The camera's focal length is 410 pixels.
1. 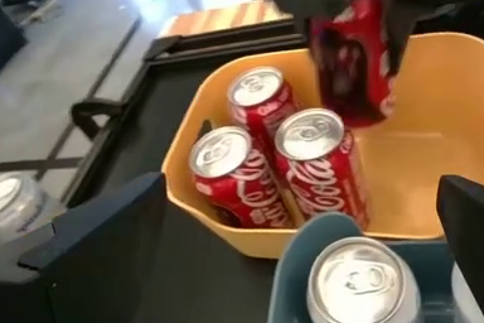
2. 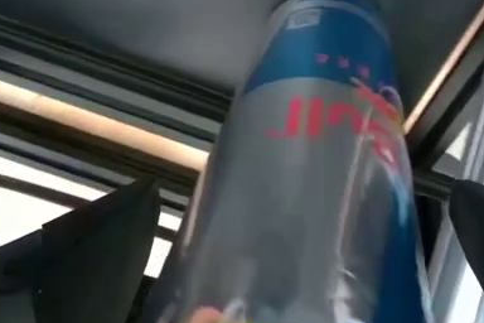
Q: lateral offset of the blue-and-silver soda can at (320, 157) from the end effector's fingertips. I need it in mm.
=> 1 mm right.
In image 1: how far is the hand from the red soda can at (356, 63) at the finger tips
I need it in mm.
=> 212 mm.
